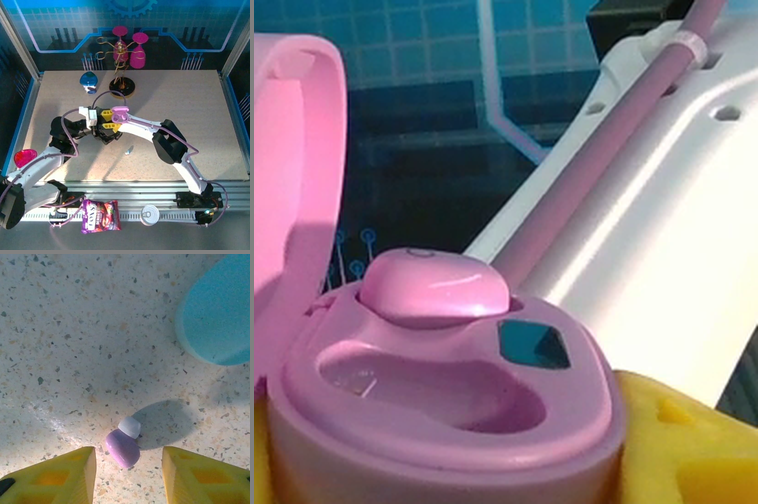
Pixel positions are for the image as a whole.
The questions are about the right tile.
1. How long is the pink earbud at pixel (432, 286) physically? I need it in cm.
1.9 cm
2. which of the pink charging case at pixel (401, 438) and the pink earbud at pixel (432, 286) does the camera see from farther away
The pink earbud
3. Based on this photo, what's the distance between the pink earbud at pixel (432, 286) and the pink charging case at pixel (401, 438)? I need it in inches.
1.0 in
